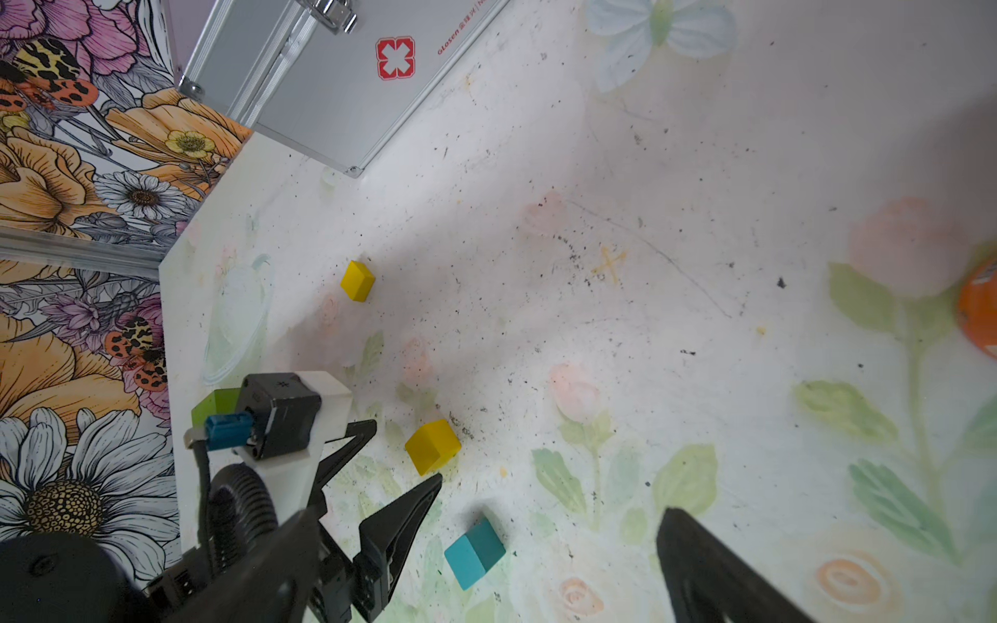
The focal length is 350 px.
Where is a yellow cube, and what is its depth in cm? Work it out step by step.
Pixel: (434, 444)
Edge pixels: (411, 457), (455, 434)
Apparent span = sqrt((455 - 411)^2 + (457 - 434)^2) = 50 px
Actual span: about 4.1 cm
Distance from the camera = focal length * actual span / apparent span = 350 * 4.1 / 50 = 28.7 cm
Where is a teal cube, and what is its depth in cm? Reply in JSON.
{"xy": [475, 552], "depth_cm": 26.3}
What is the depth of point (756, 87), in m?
0.206
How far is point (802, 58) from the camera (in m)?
0.195
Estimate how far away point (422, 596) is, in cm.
32.8
